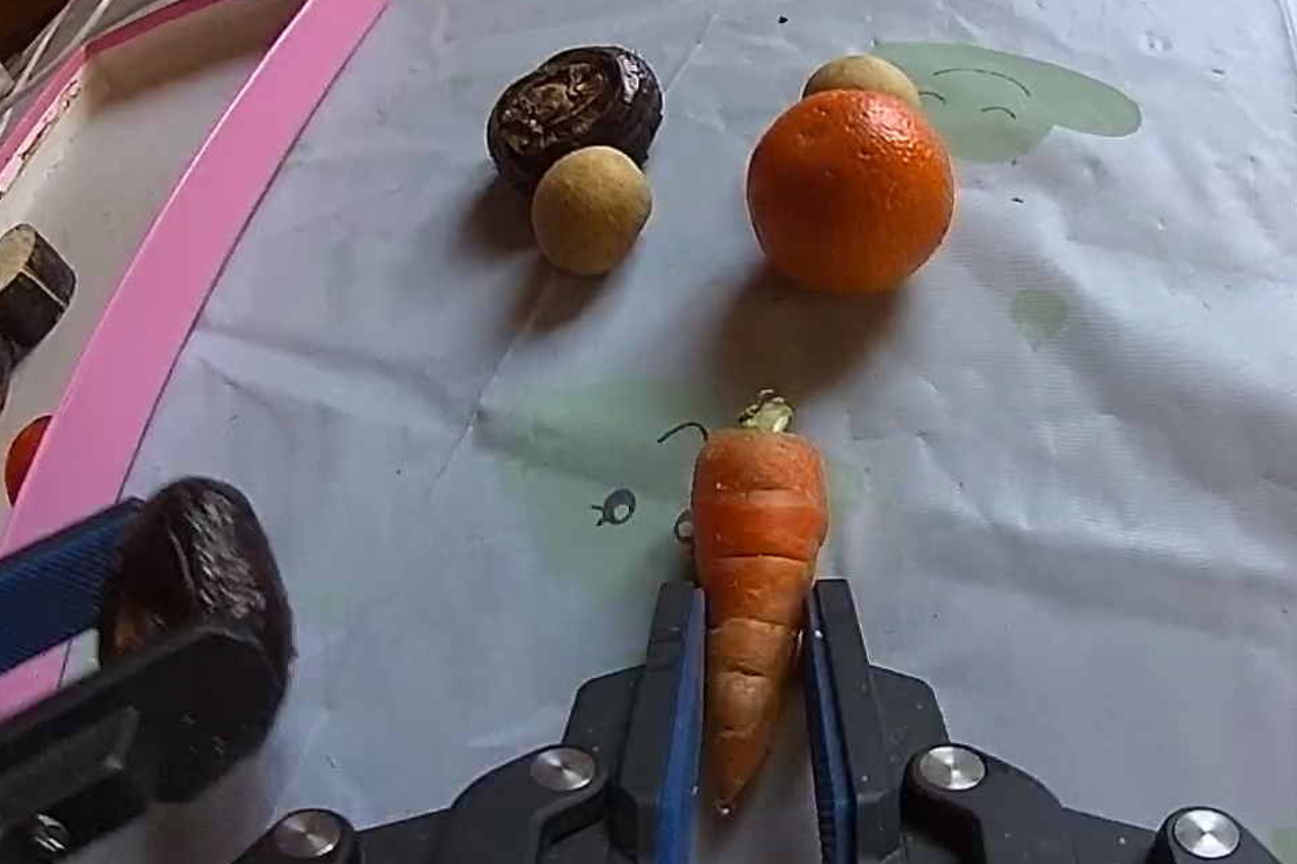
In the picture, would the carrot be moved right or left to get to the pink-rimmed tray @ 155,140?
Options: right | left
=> left
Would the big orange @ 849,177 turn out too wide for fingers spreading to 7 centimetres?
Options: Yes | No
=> No
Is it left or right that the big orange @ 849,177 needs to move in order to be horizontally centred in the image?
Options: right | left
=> left
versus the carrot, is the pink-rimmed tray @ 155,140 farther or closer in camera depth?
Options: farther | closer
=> farther
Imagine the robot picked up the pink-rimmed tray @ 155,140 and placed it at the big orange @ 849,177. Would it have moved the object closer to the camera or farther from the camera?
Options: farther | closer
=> closer
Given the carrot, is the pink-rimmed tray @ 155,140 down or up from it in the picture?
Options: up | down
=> up
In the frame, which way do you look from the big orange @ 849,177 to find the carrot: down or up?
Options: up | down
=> down
